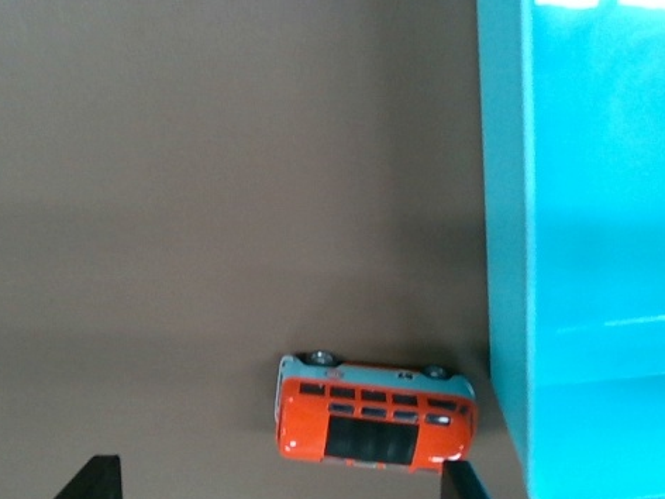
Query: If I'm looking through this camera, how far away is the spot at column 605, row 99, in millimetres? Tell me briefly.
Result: Depth: 309 millimetres.
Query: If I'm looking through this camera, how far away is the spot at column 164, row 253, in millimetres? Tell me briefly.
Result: Depth: 328 millimetres.
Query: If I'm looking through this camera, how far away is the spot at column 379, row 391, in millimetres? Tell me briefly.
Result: Depth: 313 millimetres.
